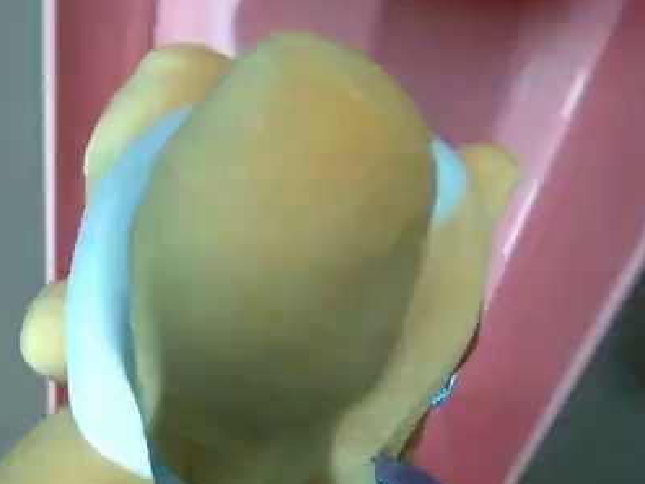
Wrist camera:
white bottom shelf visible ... No.
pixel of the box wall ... (103, 31)
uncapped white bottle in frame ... No.
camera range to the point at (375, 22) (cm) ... 31.5
